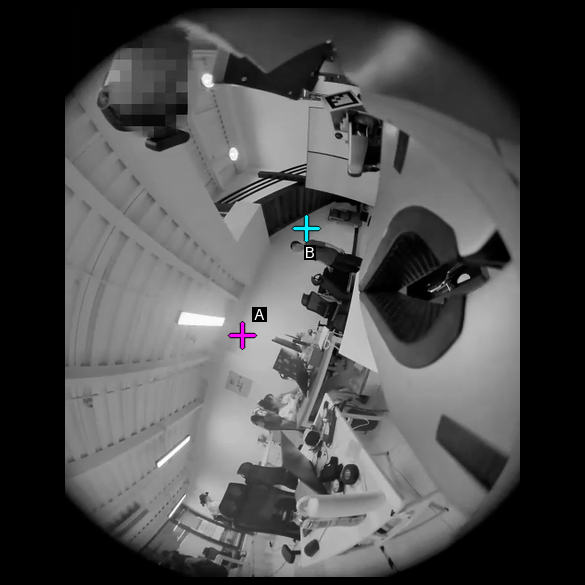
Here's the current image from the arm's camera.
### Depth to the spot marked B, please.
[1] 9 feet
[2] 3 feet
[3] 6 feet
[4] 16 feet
4

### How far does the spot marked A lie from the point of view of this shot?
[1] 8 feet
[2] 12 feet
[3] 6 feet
2

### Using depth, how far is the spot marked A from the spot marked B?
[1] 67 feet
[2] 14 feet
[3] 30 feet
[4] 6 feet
2

